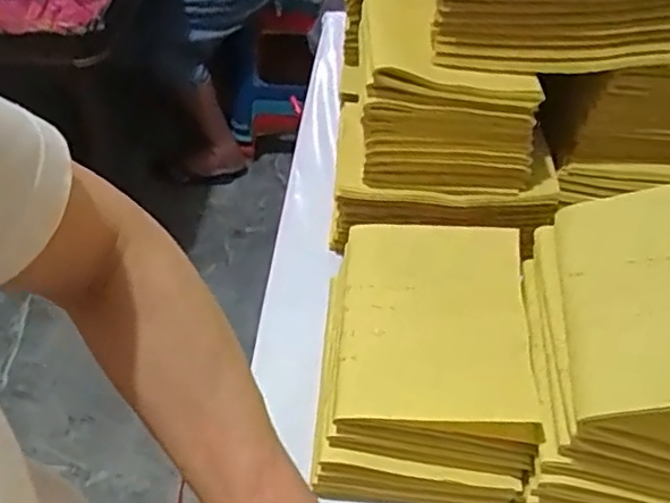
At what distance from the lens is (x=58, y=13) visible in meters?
1.146

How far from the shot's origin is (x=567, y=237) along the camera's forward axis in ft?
1.469

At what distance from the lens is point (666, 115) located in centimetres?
51.6

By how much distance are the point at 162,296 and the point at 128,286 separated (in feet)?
0.063

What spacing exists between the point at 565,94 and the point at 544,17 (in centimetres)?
6.2

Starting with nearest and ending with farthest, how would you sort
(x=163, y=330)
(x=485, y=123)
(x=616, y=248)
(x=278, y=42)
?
(x=163, y=330)
(x=616, y=248)
(x=485, y=123)
(x=278, y=42)

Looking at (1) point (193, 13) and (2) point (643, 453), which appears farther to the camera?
(1) point (193, 13)

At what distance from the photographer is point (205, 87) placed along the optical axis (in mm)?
1852

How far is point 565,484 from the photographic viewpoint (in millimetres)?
397

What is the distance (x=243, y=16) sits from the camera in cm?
171.1

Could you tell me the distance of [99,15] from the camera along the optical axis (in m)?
1.182

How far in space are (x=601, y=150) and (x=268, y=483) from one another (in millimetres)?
373

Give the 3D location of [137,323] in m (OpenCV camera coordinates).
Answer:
(-0.096, 0.035, 0.330)

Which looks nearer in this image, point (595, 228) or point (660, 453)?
point (660, 453)

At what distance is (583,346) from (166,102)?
1.647 metres

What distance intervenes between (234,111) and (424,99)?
157.4 cm

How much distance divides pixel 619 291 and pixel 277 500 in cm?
22.7

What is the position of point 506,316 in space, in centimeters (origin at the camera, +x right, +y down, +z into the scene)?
(11.0, 4.2, 45.4)

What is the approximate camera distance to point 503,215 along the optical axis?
20.85 inches

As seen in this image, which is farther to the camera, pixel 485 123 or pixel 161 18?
pixel 161 18

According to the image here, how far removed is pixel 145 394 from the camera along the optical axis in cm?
33.3

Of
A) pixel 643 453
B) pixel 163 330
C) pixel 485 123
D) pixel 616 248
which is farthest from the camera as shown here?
pixel 485 123

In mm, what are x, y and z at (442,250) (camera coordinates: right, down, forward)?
(74, -1, 488)
